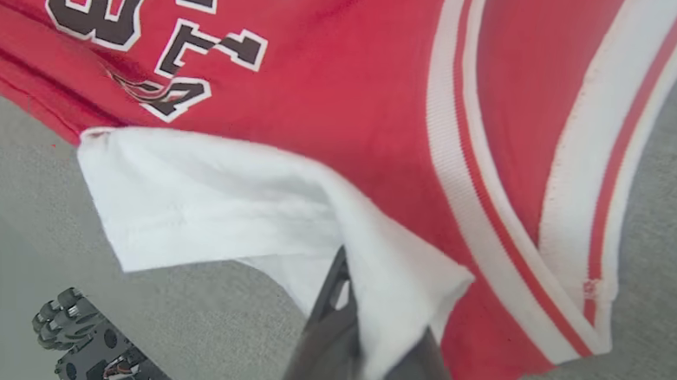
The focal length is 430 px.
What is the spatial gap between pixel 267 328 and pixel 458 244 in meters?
0.10

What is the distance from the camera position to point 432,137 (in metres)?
0.14

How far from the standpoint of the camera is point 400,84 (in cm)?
14.8

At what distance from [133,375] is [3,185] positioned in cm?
39.2

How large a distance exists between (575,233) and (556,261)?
1.1 centimetres

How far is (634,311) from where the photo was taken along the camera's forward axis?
0.12 meters

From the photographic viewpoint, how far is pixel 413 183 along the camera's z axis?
0.15m

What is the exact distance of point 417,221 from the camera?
146mm

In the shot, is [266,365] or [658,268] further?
[266,365]

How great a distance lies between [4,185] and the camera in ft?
0.97

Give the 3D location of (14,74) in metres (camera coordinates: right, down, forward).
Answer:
(-0.176, -0.063, 0.238)

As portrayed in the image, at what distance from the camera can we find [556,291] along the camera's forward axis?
128 millimetres

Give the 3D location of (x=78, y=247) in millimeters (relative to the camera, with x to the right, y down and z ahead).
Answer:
(-153, 34, 254)

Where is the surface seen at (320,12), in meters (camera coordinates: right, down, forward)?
(-0.007, -0.067, 0.164)

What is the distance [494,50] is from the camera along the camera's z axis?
0.13 metres

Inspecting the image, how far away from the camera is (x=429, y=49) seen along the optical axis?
0.14 meters

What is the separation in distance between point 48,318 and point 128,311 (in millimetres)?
432

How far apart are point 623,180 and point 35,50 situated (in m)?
0.27

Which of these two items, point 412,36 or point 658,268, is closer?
point 658,268

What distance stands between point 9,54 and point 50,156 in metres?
0.06

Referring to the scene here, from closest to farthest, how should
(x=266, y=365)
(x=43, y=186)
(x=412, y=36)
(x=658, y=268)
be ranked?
(x=658, y=268) < (x=412, y=36) < (x=266, y=365) < (x=43, y=186)

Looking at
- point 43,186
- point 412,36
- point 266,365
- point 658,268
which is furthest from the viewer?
point 43,186
